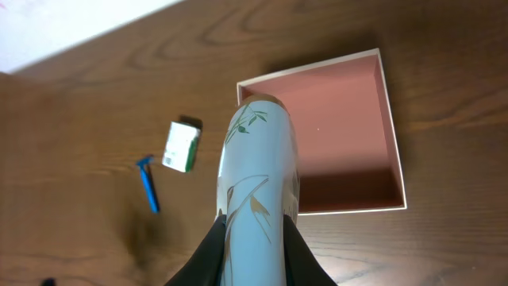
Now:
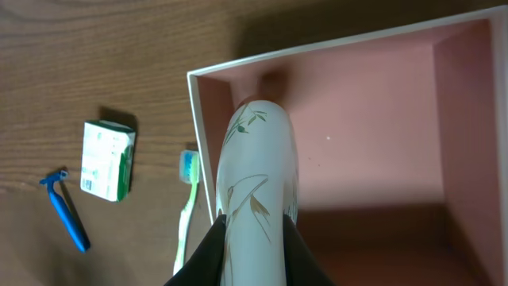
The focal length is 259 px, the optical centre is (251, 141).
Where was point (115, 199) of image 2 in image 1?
[184, 170]
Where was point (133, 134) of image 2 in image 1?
[199, 130]
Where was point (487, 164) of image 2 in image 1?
[391, 123]
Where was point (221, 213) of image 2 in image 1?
on the gripper
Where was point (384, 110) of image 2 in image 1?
[351, 110]
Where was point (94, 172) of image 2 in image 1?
[172, 153]
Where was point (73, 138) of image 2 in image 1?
[161, 135]
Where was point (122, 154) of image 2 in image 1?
[192, 141]
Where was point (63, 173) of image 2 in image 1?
[150, 158]
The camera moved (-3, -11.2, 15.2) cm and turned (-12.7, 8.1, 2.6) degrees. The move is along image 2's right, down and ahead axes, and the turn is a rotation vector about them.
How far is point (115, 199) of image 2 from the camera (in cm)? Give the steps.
In image 1: (184, 170)
Lens distortion: small
Without the rotation = (184, 170) rotated by (12.7, -8.1, -2.6) degrees = (143, 116)
Disparity in y = 116 − 199 = -83 px
Pixels from centre = 116 − 141 = -25 px
Depth = (focal length × move down − pixels from centre × move ahead) / disparity = (259 × (-11.2) − (-25) × 15.2) / (-83) = (-2900.8 − (-380)) / (-83) = -2520.8 / (-83) = 30.4 cm
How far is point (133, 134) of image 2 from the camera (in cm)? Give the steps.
In image 1: (199, 130)
Lens distortion: small
Without the rotation = (199, 130) rotated by (12.7, -8.1, -2.6) degrees = (155, 73)
Disparity in y = 73 − 134 = -61 px
Pixels from centre = 73 − 141 = -68 px
Depth = (focal length × move down − pixels from centre × move ahead) / disparity = (259 × (-11.2) − (-68) × 15.2) / (-61) = (-2900.8 − (-1033.6)) / (-61) = -1867.2 / (-61) = 30.6 cm
